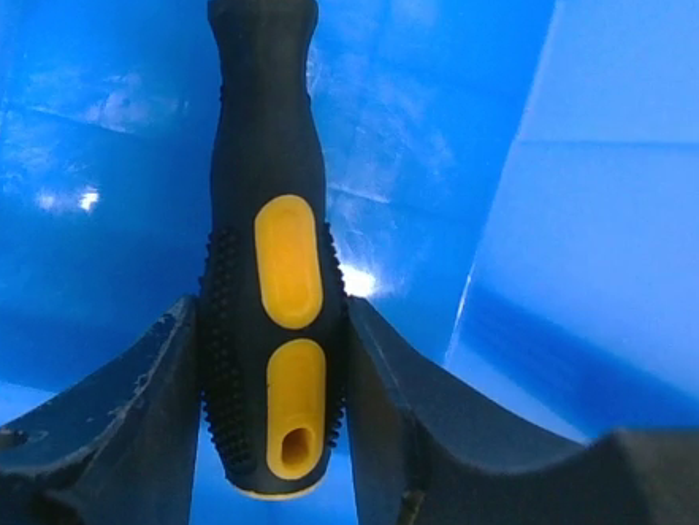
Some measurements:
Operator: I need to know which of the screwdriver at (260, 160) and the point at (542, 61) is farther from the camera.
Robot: point at (542, 61)
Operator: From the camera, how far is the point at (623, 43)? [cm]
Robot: 14.7
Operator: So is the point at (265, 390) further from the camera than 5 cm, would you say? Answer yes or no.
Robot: yes
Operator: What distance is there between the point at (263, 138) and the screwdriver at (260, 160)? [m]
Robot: 0.004
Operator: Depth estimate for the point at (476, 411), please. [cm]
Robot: 8.8
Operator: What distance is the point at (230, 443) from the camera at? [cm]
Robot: 13.1
